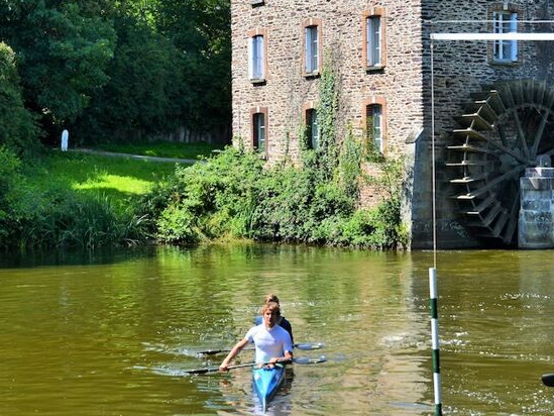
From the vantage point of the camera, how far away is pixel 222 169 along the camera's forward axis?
43.0m

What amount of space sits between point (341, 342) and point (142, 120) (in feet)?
131

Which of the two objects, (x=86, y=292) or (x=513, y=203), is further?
(x=513, y=203)

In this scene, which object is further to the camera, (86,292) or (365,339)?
(86,292)

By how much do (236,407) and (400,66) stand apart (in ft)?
78.1

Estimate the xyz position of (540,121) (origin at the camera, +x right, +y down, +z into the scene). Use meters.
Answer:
(7.61, -2.49, 37.16)

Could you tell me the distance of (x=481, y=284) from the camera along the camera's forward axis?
26461 mm

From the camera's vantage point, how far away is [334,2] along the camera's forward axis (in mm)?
39841

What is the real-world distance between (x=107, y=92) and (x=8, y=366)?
39.8m

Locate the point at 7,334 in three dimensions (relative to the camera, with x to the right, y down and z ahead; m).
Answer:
(-4.00, 1.88, 19.96)

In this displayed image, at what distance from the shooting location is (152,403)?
14.3 meters

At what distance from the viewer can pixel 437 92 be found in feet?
119

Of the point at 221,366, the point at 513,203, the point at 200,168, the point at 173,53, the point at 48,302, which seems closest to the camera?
the point at 221,366

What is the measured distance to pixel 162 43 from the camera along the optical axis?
190ft

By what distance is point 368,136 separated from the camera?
125 ft

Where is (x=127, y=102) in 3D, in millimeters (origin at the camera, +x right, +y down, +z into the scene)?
(-6337, -4503, 56090)

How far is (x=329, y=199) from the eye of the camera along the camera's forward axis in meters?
38.7

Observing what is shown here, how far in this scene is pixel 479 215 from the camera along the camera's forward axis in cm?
3590

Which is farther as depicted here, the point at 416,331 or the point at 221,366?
the point at 416,331

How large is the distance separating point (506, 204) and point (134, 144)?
24.1 meters

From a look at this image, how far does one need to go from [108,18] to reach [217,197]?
1462cm

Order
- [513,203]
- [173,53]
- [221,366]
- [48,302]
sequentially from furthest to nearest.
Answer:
[173,53] > [513,203] > [48,302] > [221,366]

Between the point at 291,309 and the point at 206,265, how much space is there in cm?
1003
